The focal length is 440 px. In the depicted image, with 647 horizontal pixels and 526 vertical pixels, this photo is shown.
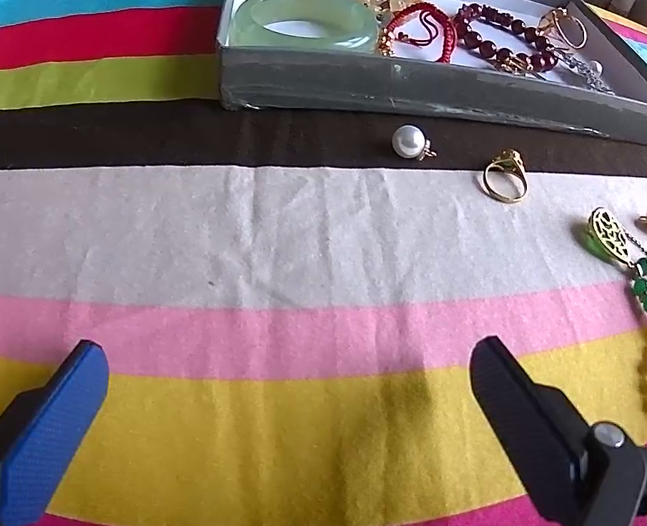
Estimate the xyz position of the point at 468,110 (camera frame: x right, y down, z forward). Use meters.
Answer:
(0.070, -0.071, 0.192)

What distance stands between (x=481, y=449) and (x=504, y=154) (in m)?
0.12

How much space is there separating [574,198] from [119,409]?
0.659 feet

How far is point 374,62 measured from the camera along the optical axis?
16.7 cm

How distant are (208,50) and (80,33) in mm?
94

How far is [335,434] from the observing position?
4.54 inches

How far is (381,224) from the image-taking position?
0.517 feet

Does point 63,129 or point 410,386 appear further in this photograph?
point 63,129

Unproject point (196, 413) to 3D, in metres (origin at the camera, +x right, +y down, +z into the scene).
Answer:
(-0.034, 0.042, 0.113)

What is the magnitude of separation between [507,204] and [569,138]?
80 mm

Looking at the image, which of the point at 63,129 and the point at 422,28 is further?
the point at 422,28

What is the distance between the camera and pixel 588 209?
178mm

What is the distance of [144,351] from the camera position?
0.12m

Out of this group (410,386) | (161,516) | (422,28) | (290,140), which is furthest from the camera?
(422,28)

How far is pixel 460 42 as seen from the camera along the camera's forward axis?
0.804 ft

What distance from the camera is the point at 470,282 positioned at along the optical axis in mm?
148

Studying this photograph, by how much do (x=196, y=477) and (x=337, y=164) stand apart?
124 mm

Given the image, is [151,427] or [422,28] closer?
[151,427]

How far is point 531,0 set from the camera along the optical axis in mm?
292

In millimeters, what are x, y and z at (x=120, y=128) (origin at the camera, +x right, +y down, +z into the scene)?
(-88, -58, 171)

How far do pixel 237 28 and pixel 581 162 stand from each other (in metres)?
0.19

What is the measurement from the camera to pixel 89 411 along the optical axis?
95mm

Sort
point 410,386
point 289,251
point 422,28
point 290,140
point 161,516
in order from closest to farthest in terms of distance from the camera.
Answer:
point 161,516 → point 410,386 → point 289,251 → point 290,140 → point 422,28
